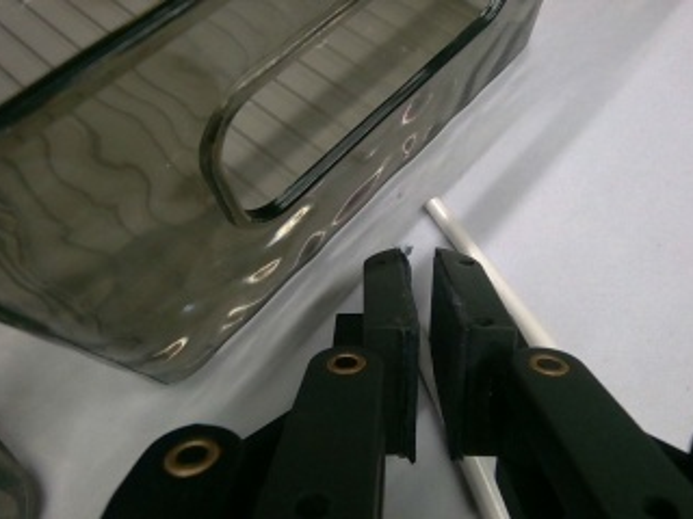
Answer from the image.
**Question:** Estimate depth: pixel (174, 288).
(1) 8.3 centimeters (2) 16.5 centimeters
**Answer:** (1) 8.3 centimeters

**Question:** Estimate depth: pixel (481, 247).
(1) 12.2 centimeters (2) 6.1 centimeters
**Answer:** (1) 12.2 centimeters

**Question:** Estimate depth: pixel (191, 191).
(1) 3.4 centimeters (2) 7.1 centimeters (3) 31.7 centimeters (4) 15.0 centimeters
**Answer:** (2) 7.1 centimeters

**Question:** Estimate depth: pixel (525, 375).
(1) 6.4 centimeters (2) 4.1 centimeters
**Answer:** (1) 6.4 centimeters

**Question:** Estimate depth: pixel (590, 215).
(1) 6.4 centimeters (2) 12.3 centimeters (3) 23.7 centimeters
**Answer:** (2) 12.3 centimeters

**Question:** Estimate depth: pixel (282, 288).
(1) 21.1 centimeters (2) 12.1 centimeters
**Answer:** (2) 12.1 centimeters

